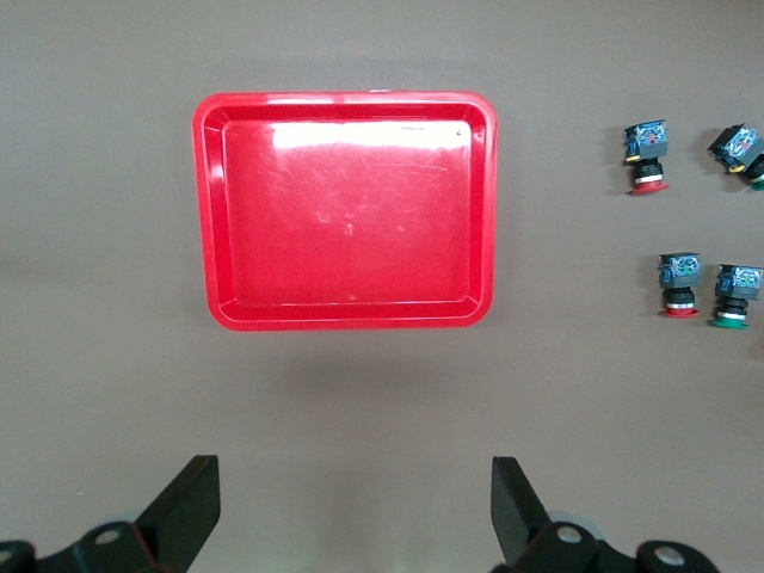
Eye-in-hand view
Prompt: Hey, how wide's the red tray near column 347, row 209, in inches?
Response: 13.0 in

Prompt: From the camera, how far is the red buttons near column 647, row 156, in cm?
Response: It's roughly 51.8 cm from the lens.

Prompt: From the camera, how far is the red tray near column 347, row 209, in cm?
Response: The camera is 54.3 cm from the red tray near column 347, row 209.

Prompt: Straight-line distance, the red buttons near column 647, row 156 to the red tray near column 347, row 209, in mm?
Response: The distance is about 345 mm.

